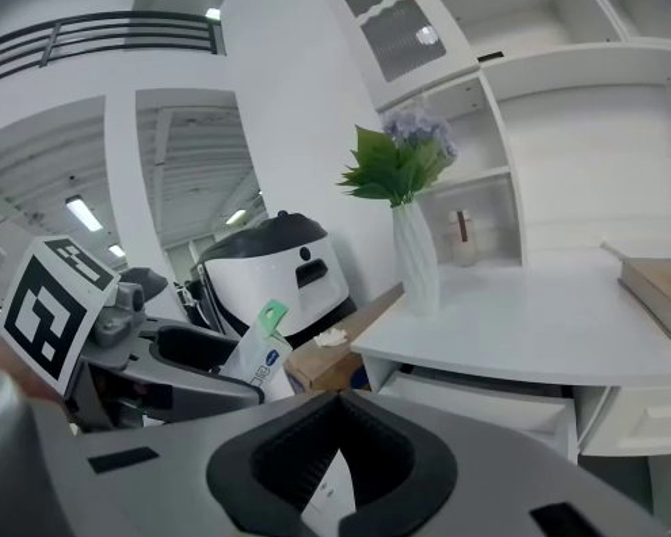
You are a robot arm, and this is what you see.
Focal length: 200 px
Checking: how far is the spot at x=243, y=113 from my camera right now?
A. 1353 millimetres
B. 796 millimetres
A
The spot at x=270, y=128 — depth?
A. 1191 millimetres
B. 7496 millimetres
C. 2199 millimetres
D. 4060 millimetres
A
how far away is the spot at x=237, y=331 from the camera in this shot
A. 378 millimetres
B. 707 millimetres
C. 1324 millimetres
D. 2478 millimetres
B
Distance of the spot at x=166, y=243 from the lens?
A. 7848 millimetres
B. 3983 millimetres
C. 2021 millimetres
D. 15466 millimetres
B
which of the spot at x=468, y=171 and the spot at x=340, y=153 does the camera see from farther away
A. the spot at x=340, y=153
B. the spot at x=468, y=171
A
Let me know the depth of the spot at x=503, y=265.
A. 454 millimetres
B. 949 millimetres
A
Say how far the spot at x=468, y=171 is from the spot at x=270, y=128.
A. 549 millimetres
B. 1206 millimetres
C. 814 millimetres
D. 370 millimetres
B
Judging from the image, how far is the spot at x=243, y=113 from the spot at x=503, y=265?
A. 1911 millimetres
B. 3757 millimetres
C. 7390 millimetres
A
